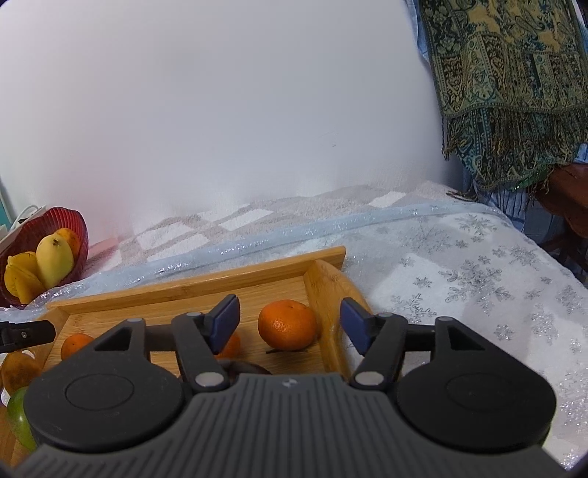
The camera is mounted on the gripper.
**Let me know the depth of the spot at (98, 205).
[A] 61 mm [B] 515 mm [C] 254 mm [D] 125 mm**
B

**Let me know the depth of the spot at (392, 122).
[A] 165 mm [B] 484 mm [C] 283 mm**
B

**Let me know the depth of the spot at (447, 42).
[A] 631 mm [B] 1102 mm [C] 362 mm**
C

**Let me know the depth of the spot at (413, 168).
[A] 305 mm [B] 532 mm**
B

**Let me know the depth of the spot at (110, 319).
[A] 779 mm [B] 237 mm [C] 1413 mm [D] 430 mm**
B

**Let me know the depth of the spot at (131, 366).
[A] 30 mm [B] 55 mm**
B

